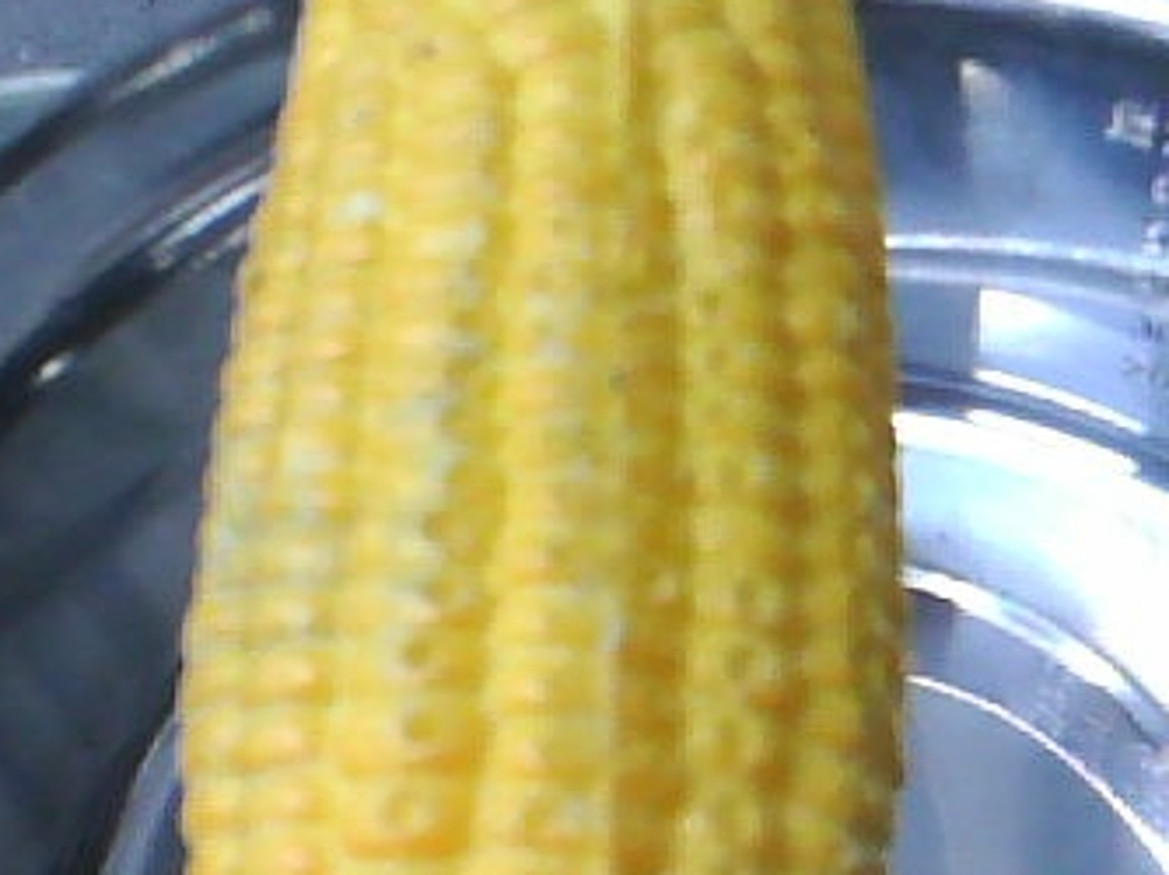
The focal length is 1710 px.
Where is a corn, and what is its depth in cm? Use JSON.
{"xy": [551, 628], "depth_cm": 8.4}
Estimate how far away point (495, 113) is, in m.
0.096
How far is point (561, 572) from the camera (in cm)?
8.5
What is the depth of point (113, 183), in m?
0.234
